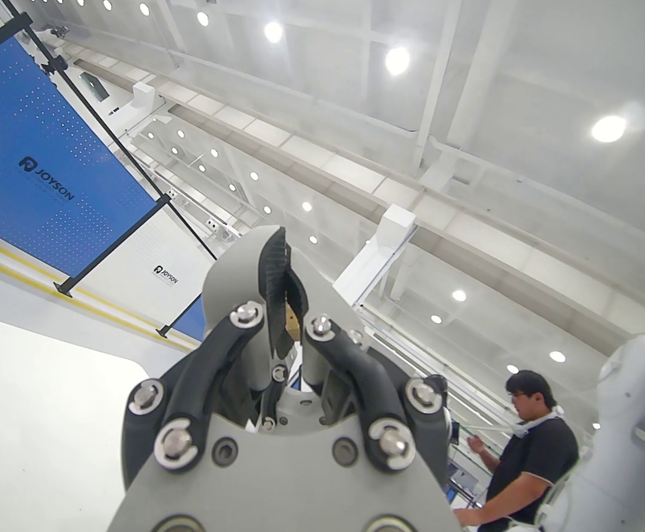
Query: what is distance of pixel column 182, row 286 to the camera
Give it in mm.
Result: Close to 3157 mm.
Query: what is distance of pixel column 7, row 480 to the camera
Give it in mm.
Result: Close to 213 mm.
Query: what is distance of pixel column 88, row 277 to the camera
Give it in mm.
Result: Close to 2168 mm.
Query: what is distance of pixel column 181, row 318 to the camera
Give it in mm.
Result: Close to 3432 mm.
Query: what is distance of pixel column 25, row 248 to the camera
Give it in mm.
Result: Close to 1667 mm.
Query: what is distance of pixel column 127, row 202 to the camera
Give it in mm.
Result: Close to 2103 mm.
